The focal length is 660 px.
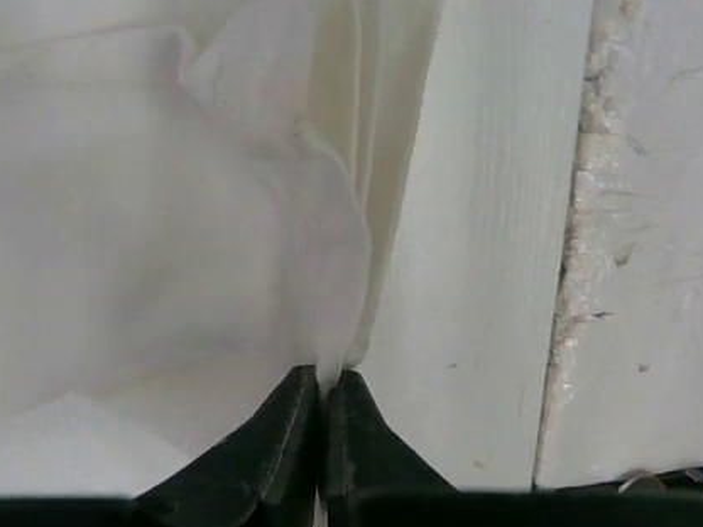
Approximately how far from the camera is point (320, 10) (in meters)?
0.197

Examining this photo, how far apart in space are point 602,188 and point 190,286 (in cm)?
15.4

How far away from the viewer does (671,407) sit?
0.940ft

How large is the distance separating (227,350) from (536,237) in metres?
0.120

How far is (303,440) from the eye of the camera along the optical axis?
0.102 meters

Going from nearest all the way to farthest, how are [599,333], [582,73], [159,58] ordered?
[159,58], [582,73], [599,333]

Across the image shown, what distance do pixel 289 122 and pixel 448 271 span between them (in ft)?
0.268

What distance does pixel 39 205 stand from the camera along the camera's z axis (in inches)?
7.79

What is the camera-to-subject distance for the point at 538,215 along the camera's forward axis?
0.244 meters

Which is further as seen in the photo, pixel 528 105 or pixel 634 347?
pixel 634 347

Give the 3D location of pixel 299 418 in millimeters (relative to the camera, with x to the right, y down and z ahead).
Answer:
(-9, 26, 110)

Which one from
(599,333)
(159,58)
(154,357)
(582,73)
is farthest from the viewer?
(599,333)

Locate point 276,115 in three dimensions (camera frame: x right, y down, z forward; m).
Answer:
(-0.022, -0.043, 0.195)

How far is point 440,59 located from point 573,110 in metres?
0.054

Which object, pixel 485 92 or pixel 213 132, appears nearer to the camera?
pixel 213 132

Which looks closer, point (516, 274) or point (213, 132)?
point (213, 132)

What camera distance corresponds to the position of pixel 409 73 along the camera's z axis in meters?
0.216

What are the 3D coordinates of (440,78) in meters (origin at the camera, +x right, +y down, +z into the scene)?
(0.029, -0.060, 0.220)

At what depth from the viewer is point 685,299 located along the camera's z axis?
0.893 feet

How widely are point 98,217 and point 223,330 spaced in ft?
0.167

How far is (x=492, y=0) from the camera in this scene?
0.219 meters

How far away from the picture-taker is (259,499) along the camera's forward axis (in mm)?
76

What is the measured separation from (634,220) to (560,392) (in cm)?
7.4
